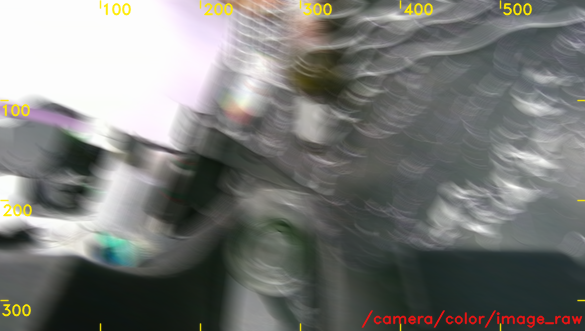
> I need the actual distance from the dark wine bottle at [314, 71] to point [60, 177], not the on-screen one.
~30.8 cm
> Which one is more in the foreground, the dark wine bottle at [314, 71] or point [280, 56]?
The dark wine bottle at [314, 71]
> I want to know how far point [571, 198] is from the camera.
~26.6 cm
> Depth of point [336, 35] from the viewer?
~45.0 cm
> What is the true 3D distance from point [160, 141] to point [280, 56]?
~40.5 cm
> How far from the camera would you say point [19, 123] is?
~21.6 cm
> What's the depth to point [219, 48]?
~72.0 cm
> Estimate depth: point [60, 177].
~22.2 cm
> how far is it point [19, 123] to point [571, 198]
~44.8 cm
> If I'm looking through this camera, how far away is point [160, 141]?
~77.5 cm
